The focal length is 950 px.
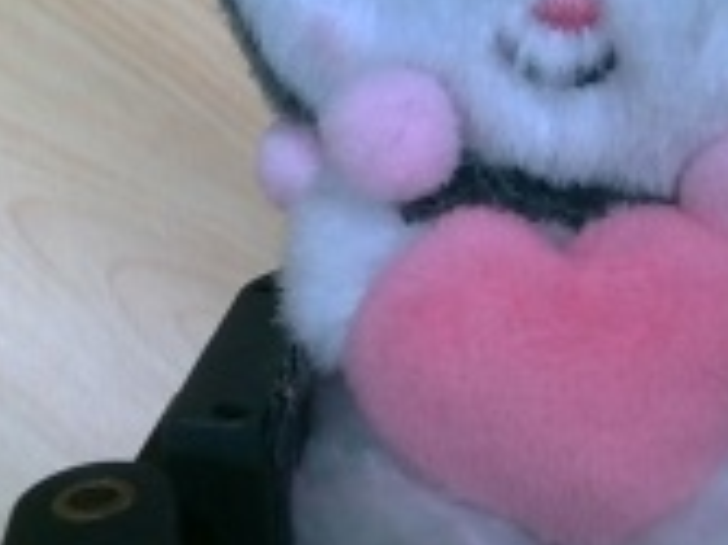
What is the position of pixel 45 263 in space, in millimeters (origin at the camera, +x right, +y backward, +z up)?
(-80, -250, 2)

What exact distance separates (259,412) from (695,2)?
0.044 metres

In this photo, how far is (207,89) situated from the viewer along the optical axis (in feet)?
0.812

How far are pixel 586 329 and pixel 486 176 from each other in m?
0.015

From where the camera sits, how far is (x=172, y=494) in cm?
7.2

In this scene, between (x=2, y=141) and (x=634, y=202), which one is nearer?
(x=634, y=202)

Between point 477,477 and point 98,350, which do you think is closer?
point 477,477

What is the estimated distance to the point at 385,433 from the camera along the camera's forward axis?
7.2 cm

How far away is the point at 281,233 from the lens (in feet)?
0.796

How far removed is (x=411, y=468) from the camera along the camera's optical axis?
0.235ft

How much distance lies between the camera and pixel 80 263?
249 millimetres

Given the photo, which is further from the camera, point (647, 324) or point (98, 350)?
point (98, 350)

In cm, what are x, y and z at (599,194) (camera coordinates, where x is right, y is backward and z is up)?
(1.8, -7.1, 0.6)

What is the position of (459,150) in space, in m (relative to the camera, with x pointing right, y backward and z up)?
(0.008, -0.073, 0.009)

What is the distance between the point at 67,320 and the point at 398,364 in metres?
0.196

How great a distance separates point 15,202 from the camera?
252mm

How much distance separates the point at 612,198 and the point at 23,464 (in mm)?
213

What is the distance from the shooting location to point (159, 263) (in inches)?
9.71

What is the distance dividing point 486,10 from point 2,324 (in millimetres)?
211

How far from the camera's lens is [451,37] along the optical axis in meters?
0.069

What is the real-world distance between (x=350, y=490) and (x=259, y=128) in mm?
180
